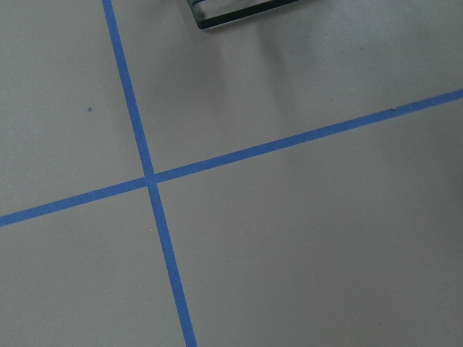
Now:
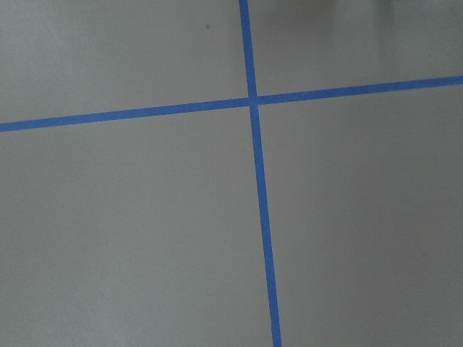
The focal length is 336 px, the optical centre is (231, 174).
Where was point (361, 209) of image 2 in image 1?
[296, 282]
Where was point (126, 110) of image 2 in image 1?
[4, 216]
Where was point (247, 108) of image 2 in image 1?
[145, 188]
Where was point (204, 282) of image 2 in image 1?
out of view
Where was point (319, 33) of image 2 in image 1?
[211, 97]
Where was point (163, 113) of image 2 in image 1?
[48, 211]
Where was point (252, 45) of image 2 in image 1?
[140, 121]
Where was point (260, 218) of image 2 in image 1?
[180, 318]
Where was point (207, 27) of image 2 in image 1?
[89, 109]
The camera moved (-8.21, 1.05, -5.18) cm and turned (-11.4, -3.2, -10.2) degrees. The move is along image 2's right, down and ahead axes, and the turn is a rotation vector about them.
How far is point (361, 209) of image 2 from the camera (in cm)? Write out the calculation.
Match in image 1: (296, 282)
Lens distortion: small
With the camera's turn undone = (296, 282) rotated by (11.4, 3.2, 10.2) degrees = (298, 224)
Parallax in x = 298 - 361 = -63 px
Pixels from centre = 298 - 231 = 67 px
Depth = (focal length * move right - pixels from centre * move ahead) / parallax = (336 * (-8.21) - 67 * (-5.18)) / (-63) = (-2758.56 - (-347.06)) / (-63) = -2411.5 / (-63) = 38.3 cm
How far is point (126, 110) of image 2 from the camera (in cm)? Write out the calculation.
Match in image 1: (4, 216)
Lens distortion: small
With the camera's turn undone = (4, 216) rotated by (11.4, 3.2, 10.2) degrees = (31, 111)
Parallax in x = 31 - 126 = -95 px
Pixels from centre = 31 - 231 = -200 px
Depth = (focal length * move right - pixels from centre * move ahead) / parallax = (336 * (-8.21) - (-200) * (-5.18)) / (-95) = (-2758.56 - 1036) / (-95) = -3794.56 / (-95) = 39.9 cm
